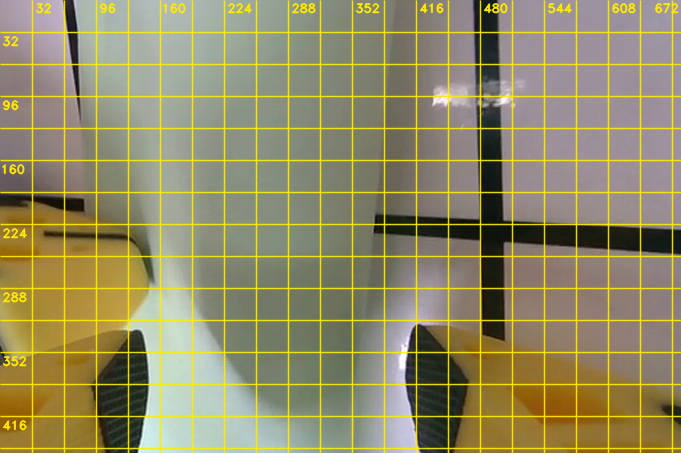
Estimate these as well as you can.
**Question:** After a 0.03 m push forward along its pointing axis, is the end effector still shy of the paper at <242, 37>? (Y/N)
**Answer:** Y

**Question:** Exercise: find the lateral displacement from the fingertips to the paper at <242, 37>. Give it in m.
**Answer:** 0.007 left

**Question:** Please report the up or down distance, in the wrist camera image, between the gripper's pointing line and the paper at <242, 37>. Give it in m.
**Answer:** 0.046 up

